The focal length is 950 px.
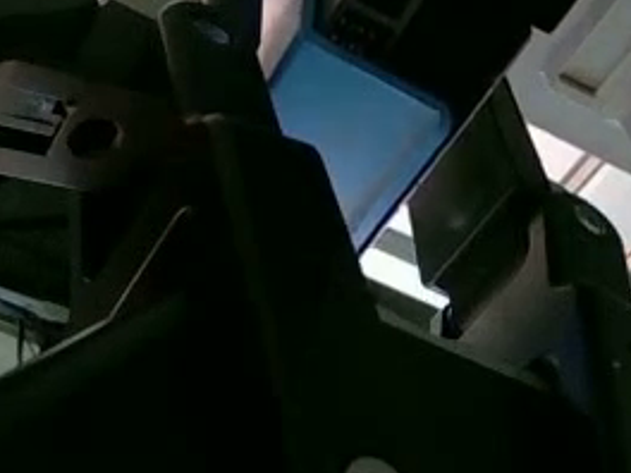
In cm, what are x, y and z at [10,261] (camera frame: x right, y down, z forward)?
(-42.5, 3.4, 132.1)

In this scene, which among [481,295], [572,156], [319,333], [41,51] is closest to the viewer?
[319,333]

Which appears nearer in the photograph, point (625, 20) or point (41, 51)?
point (41, 51)

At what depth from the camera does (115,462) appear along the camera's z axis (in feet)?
0.221

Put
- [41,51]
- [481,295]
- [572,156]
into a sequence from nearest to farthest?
[41,51] < [481,295] < [572,156]

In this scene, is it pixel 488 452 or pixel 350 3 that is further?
pixel 350 3

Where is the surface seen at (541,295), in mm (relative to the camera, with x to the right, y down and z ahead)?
(25, 6, 108)

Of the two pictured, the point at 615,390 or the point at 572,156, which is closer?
the point at 615,390

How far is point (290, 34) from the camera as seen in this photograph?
0.112 m

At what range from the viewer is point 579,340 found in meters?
0.096

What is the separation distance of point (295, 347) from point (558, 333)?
0.037m

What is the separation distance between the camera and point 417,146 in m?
0.116

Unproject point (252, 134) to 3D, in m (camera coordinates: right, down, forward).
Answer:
(-0.006, -0.010, 0.094)

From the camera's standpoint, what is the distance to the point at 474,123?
0.455ft

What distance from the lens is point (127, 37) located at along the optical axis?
0.110 m

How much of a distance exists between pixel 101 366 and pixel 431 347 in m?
0.031

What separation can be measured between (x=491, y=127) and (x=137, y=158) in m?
0.054

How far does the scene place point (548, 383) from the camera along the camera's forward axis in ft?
0.310

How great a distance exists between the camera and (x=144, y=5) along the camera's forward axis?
115 millimetres

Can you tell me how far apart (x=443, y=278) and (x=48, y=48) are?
61mm

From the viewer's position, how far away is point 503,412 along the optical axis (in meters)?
0.087
